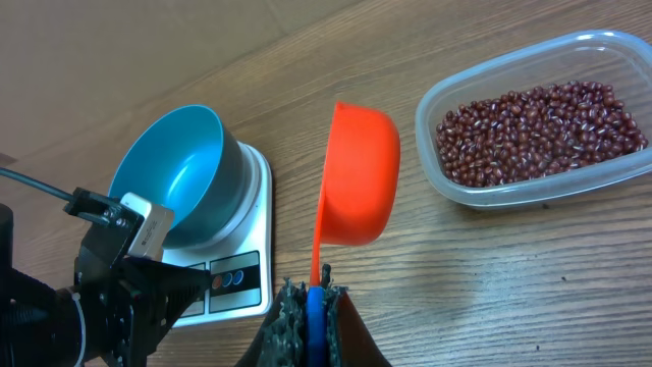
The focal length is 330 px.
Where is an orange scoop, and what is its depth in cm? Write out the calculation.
Position in the image: (363, 151)
Edge pixels: (320, 193), (392, 204)
Apparent size = √((392 − 320)² + (204 − 193)²) = 73 px
True size ≈ 2.8 cm
Distance from the camera = focal length × true size ÷ apparent size = 330 × 2.8 ÷ 73 = 12.7 cm
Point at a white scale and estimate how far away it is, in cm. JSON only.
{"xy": [234, 255], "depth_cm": 35.8}
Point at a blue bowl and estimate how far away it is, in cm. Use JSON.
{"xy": [179, 169], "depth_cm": 42.7}
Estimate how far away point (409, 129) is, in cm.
35.9
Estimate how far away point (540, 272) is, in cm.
25.0
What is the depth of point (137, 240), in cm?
24.1
